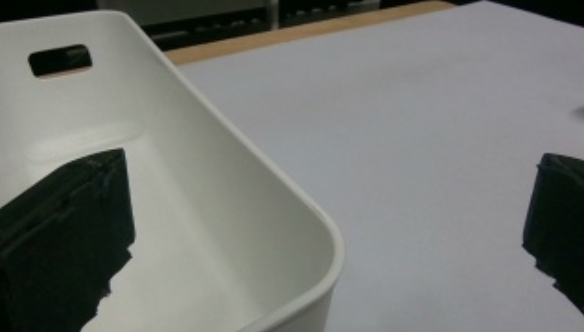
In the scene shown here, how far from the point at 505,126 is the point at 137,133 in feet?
1.03

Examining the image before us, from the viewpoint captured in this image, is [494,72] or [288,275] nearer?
[288,275]

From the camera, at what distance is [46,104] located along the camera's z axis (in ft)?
0.96

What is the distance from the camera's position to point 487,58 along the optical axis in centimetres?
47.3

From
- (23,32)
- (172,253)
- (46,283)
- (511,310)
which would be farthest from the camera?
(23,32)

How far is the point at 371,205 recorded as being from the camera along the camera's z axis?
0.27m

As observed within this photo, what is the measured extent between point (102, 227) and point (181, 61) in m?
0.42

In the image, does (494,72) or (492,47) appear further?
(492,47)

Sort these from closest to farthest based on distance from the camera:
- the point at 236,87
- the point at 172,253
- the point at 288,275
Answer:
the point at 288,275, the point at 172,253, the point at 236,87

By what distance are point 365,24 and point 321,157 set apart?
0.36 metres

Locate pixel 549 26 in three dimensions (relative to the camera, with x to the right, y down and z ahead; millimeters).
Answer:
(371, -200, 564)

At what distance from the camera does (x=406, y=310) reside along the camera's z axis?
0.682 feet

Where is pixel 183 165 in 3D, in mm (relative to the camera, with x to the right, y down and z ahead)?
(-67, -1, 248)

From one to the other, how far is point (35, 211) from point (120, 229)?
21mm

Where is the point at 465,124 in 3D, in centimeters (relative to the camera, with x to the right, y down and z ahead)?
(15.3, -3.7, 35.2)

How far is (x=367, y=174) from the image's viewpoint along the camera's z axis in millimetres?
295

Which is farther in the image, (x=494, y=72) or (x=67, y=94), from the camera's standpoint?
(x=494, y=72)

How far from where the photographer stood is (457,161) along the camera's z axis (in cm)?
31.0

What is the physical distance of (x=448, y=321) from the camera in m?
0.20

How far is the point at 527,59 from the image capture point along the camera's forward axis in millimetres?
468

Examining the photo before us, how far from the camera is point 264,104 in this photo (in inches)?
14.80

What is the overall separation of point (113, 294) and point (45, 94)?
168 millimetres

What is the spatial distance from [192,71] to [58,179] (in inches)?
15.15
